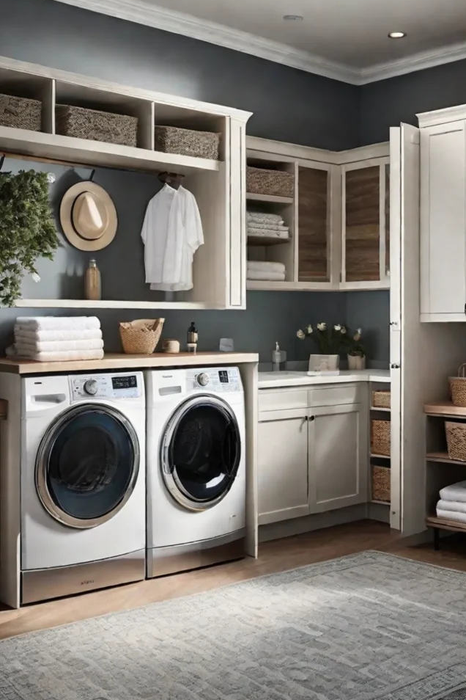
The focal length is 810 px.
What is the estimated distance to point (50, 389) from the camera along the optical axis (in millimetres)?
3558

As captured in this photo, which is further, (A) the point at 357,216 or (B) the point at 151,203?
(A) the point at 357,216

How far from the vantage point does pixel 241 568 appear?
4.12m

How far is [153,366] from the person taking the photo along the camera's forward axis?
155 inches

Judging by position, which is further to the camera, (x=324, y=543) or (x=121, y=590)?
(x=324, y=543)

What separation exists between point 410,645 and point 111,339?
2.21m

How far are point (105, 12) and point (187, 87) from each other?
2.11 feet

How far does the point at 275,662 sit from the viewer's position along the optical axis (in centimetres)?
292

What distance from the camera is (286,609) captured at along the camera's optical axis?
347 centimetres

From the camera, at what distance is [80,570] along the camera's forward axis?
3680 millimetres

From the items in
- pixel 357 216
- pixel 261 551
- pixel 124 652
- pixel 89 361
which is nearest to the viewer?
pixel 124 652

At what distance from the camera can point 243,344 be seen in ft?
16.8

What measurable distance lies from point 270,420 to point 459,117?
1.98m

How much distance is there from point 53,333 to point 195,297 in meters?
1.21

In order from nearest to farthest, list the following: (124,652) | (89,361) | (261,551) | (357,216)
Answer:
1. (124,652)
2. (89,361)
3. (261,551)
4. (357,216)

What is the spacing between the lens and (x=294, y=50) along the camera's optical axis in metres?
5.23

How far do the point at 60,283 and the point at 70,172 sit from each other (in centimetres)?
58

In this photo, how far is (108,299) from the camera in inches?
173

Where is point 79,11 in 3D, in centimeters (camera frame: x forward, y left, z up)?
(431, 82, 180)

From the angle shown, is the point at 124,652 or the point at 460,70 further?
the point at 460,70

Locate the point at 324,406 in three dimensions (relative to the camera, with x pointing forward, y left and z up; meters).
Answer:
(4.80, -0.54, -0.33)

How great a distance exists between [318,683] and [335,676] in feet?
0.28

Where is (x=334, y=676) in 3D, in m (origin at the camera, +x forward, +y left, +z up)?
(2.80, -0.35, -1.12)
